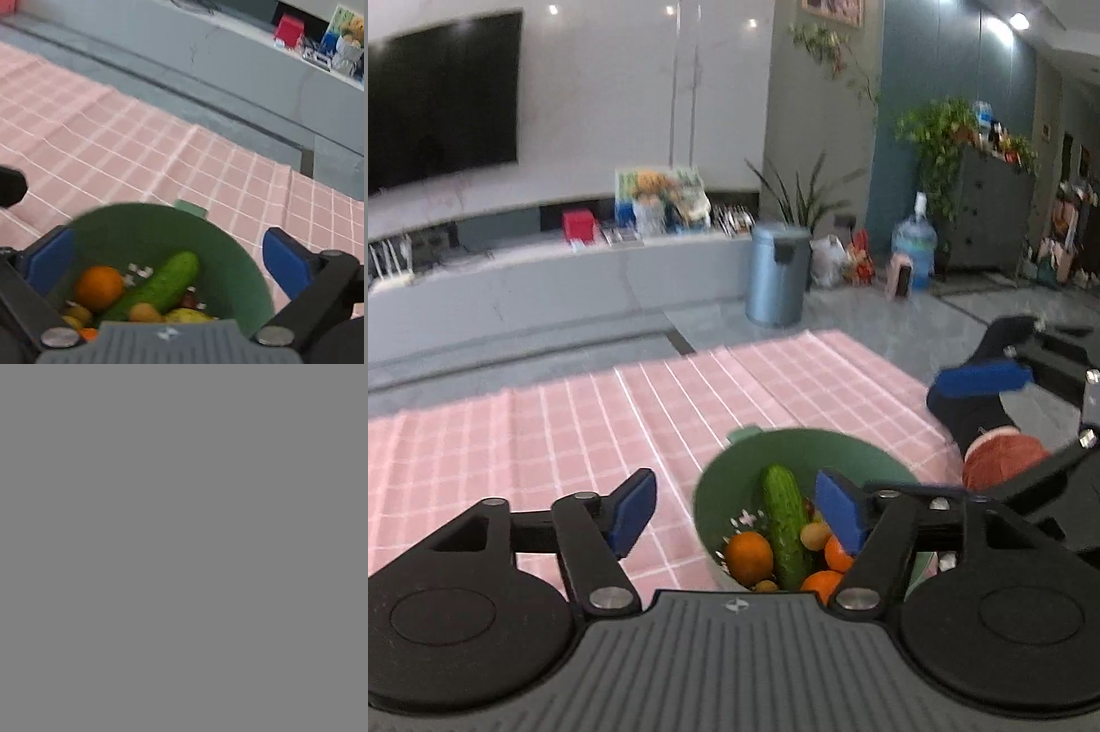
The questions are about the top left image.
Camera distance of the yellow fruit at (187, 314)? 28.8 cm
How much distance lies between the pink checked tablecloth at (102, 149) and the cucumber at (158, 287), point to point? 26.3 cm
What is the distance between the camera and the cucumber at (158, 287)? 31.2 cm
Is pixel (203, 20) more in the foreground than the green bowl at (223, 241)? no
Between the grey TV bench at (174, 31) and the pink checked tablecloth at (102, 149), which is further from where the shot was taken? the grey TV bench
